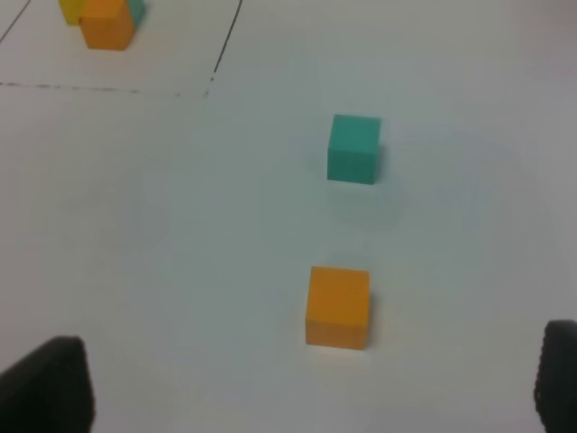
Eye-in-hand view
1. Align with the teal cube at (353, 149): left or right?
right
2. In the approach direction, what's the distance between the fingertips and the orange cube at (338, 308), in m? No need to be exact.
0.21
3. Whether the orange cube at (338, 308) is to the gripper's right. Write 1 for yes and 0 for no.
1
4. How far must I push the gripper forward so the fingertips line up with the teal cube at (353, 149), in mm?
327
